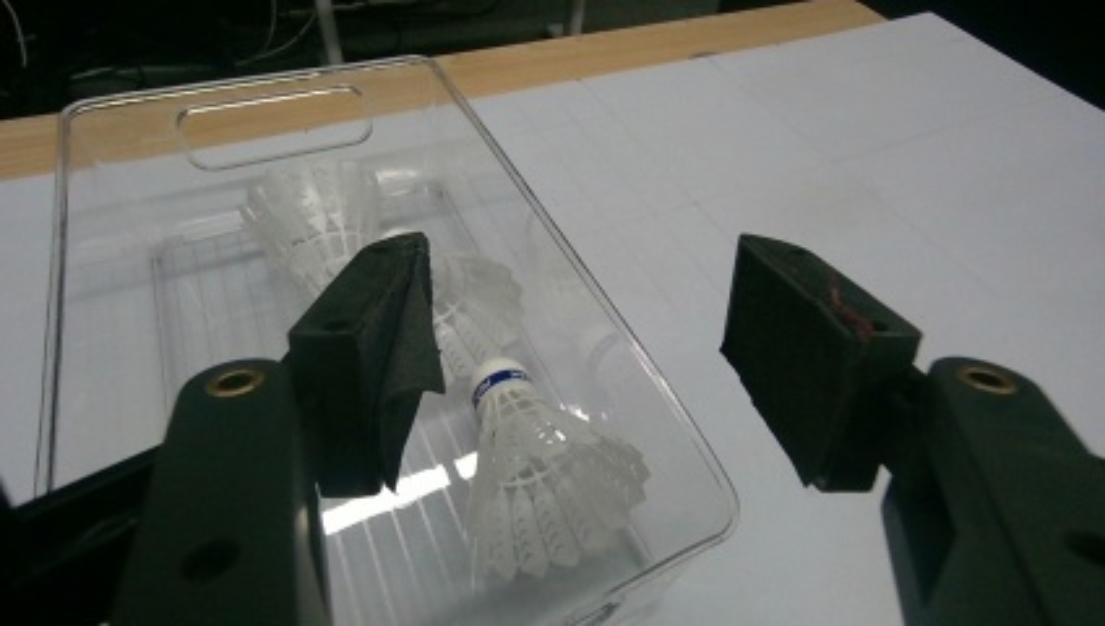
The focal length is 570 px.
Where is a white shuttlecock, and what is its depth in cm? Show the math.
Location: (559, 483)
Opposite edges: (477, 467), (646, 473)
Size in the image = √((646 − 477)² + (473 − 467)²) = 169 px
Actual size ≈ 5.6 cm
Depth = focal length × actual size / size in the image = 570 × 5.6 / 169 = 18.9 cm
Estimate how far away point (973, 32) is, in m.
0.59
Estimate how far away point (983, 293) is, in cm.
32.0
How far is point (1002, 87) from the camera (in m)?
0.48
